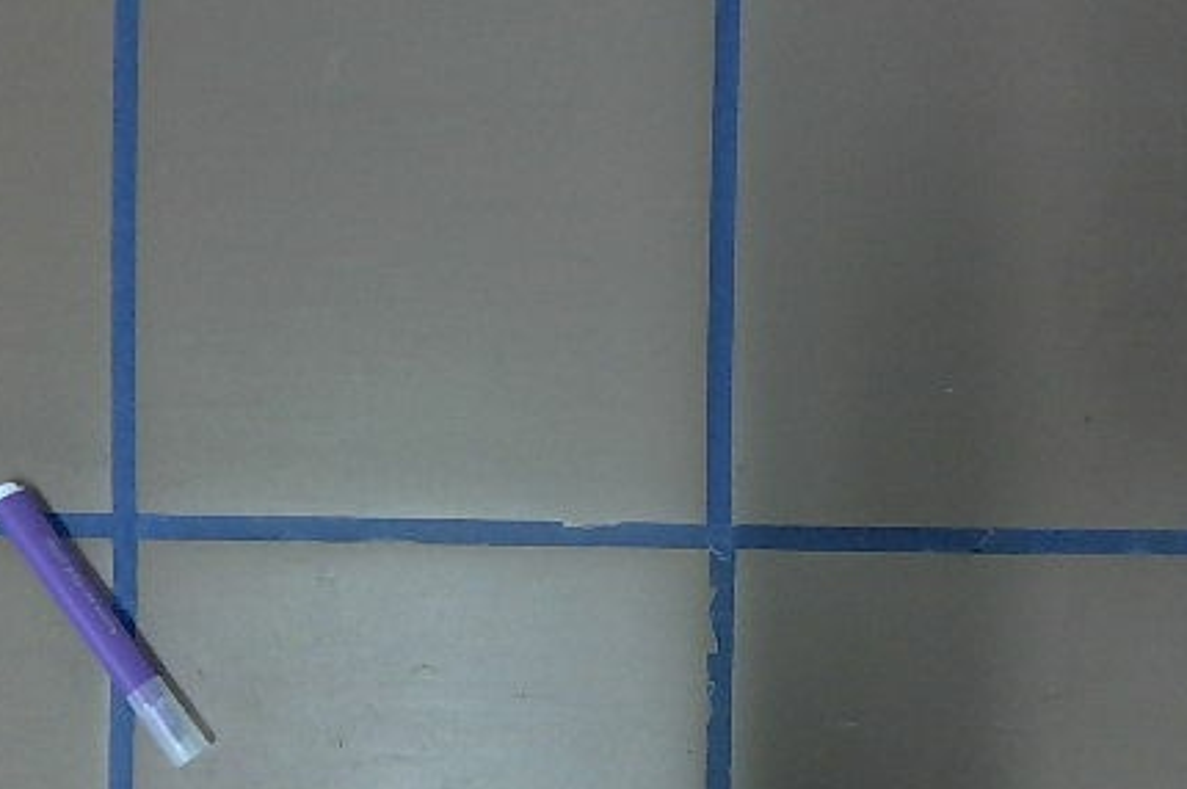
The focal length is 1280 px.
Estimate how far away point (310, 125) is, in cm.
51.5
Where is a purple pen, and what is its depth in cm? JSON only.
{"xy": [20, 514], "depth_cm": 51.6}
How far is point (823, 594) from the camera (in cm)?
51.2
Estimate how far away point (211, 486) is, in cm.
51.9
